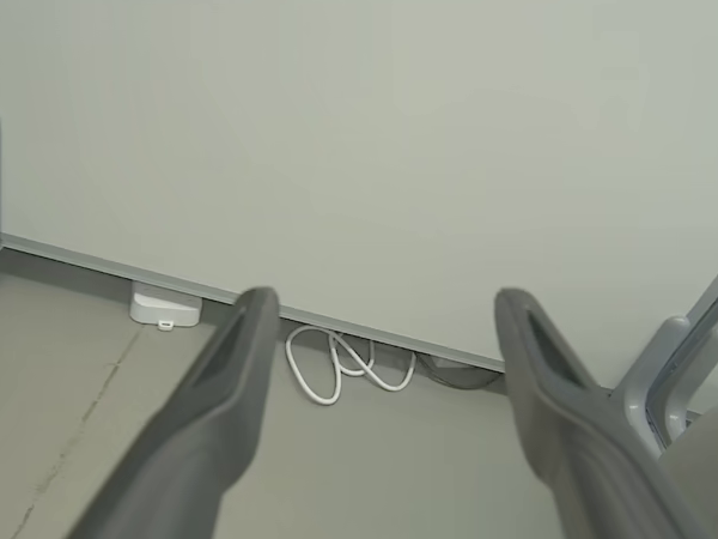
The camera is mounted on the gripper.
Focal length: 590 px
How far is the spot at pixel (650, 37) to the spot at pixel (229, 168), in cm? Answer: Approx. 50.3 centimeters
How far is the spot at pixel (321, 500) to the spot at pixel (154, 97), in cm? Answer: Approx. 49.4 centimeters
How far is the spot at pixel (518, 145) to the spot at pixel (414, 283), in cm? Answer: Approx. 23.2 centimeters
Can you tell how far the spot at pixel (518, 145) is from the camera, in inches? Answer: Approx. 26.9 inches
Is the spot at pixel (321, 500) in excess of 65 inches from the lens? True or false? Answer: False
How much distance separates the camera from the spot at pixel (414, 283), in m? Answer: Approx. 0.796 meters
